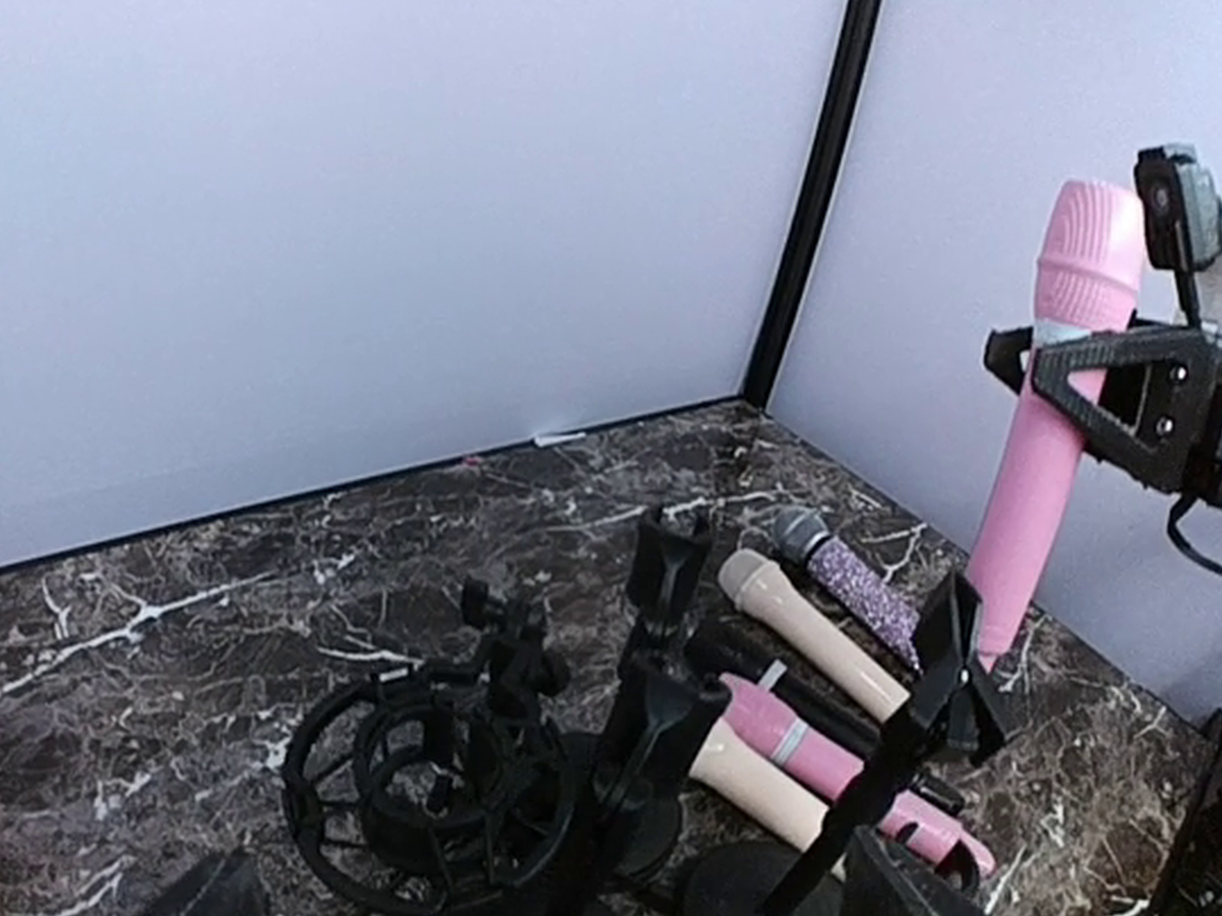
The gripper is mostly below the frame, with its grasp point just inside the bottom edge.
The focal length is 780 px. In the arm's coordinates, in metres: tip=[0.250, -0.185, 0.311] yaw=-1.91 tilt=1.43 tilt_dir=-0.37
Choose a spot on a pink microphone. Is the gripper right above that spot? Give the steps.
Pink microphone: pixel (1089, 264)
Spot straight below the gripper: below the image
Error right in the image ~ 0.197 m
Error up in the image ~ 0.195 m
Image right, in the arm's axes = (cos(yaw), sin(yaw)) = (cos(-1.91), sin(-1.91)) = (-0.333, -0.943)
Image up, in the arm's axes = (-sin(yaw), cos(yaw)) = (0.943, -0.333)
Move = error right * image right + error up * image up = 0.197 * (-0.333, -0.943) + 0.195 * (0.943, -0.333) = (0.118, -0.251) m
New position = tip + move = (0.250, -0.185) + (0.118, -0.251) = (0.368, -0.436) m
Length of the move = sqrt(0.118**2 + (-0.251)**2) = 0.277 m
Lined up (within 0.02 m)? 0.277 >= 0.02, so no
